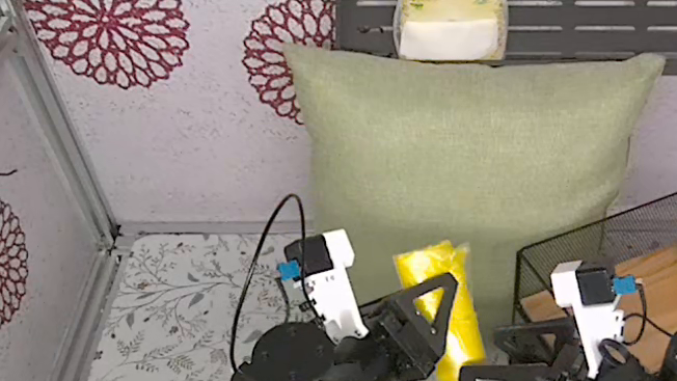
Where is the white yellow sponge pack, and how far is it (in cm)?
(438, 20), 92.1 cm
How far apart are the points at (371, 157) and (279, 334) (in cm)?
39.5
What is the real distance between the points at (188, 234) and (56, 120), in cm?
25.8
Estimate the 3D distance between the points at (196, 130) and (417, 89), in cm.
42.5
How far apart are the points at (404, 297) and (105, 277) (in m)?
0.75
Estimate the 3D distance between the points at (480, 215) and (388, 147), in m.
0.13
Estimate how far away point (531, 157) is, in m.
0.88
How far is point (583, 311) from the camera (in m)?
0.62
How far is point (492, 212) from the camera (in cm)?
91.5
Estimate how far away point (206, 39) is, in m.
1.03
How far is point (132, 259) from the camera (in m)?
1.21
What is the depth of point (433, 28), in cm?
92.5
